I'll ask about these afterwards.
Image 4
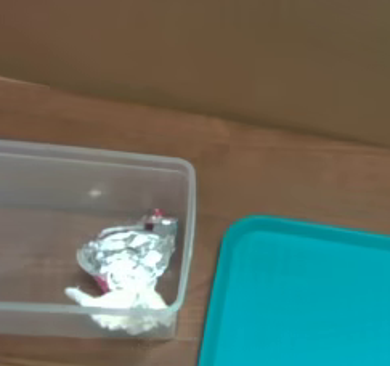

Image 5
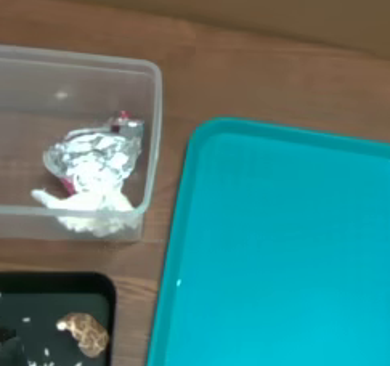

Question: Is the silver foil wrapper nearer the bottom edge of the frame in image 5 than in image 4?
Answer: no

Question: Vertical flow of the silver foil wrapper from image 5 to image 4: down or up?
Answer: down

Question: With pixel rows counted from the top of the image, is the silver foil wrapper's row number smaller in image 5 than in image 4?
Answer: yes

